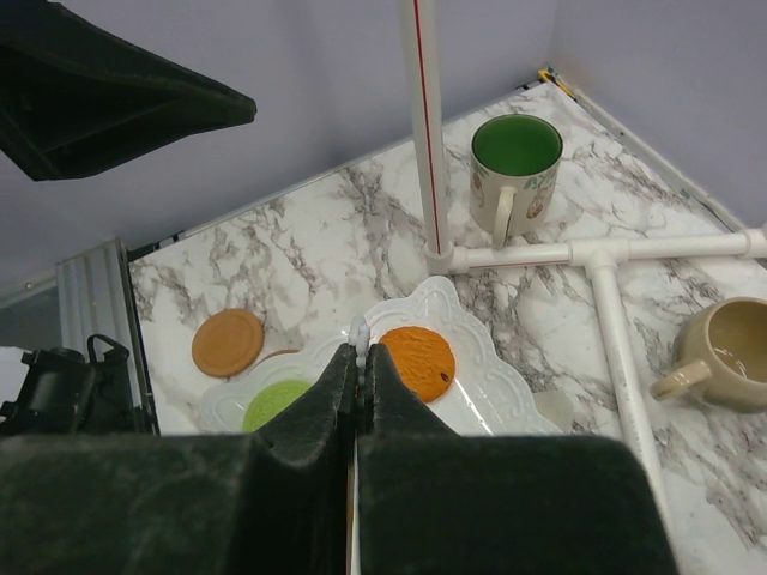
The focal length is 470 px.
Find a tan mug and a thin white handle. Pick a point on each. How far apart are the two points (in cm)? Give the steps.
Tan mug: pixel (717, 359), depth ≈ 40.3 cm
Thin white handle: pixel (507, 194), depth ≈ 51.9 cm
Gap across the image ≈ 22.6 cm
Depth gap = 51.9 − 40.3 = 11.6 cm
Total distance = √(gap across the image² + depth gap²) = √(22.6² + 11.6²) = 25.4 cm
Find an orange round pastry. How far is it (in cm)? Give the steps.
Pixel: (422, 353)
Opposite edges: (405, 327), (443, 393)
Size in pixels = √((443 − 405)² + (393 − 327)²) = 76 px
Physical size ≈ 3.9 cm
Distance from the camera = focal length × physical size ÷ size in pixels = 470 × 3.9 ÷ 76 = 24.1 cm
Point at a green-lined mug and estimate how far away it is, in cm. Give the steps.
Pixel: (515, 146)
Opposite edges: (515, 235), (517, 114)
Size in pixels = √((517 − 515)² + (235 − 114)²) = 121 px
Physical size ≈ 14.5 cm
Distance from the camera = focal length × physical size ÷ size in pixels = 470 × 14.5 ÷ 121 = 56.3 cm
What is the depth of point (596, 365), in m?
0.504
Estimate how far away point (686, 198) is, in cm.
60.2
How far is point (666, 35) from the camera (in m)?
0.558
